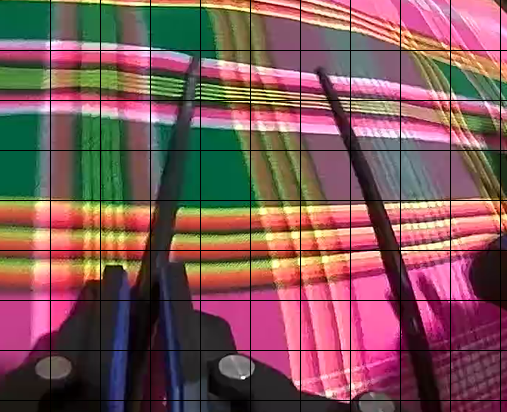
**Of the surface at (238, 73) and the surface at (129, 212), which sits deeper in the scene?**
the surface at (238, 73)

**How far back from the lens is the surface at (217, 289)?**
roughly 14 cm

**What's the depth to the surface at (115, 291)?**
roughly 10 cm

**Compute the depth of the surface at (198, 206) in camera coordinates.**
roughly 15 cm

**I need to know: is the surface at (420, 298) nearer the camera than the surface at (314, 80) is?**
yes

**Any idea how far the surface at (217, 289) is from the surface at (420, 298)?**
roughly 8 cm

